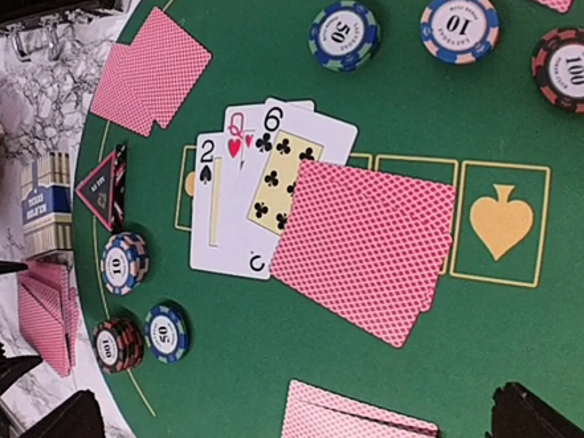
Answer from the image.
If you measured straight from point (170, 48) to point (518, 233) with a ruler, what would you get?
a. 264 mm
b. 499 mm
a

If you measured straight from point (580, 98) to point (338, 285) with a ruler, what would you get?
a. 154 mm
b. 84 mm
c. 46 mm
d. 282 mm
a

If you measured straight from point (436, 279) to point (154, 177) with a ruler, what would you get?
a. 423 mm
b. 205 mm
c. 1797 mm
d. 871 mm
b

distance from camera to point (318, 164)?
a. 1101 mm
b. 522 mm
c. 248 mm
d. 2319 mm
c

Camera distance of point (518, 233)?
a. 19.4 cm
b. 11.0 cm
a

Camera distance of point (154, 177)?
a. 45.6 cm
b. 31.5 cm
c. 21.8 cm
b

